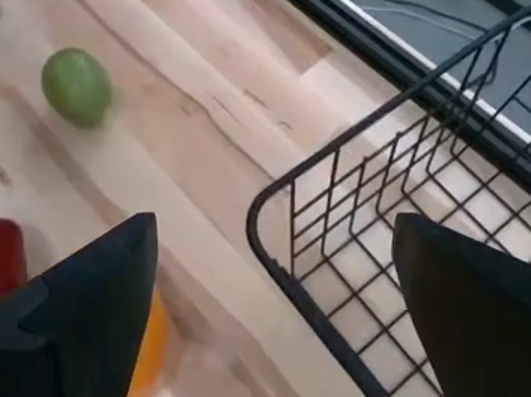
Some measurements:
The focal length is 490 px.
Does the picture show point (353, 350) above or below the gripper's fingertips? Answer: Below.
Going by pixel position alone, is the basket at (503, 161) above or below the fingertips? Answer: Above.
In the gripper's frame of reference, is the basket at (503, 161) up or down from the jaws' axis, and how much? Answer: Down 71 millimetres.
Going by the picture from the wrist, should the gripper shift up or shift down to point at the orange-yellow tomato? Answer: Down.
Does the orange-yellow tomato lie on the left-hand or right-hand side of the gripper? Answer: Left.
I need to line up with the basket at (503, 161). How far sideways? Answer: Right 177 millimetres.
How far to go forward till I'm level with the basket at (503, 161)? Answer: ~230 millimetres.
